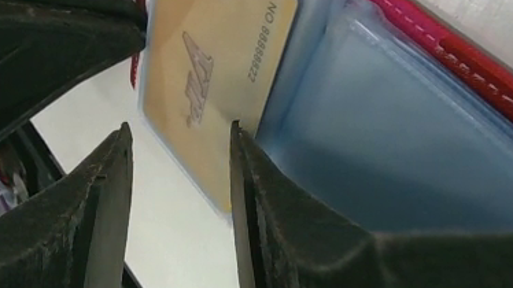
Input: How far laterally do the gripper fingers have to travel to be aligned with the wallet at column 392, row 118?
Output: right: 4 cm
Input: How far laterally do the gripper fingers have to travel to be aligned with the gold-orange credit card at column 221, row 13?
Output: right: 1 cm
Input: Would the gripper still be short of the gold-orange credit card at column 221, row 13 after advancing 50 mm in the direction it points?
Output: no
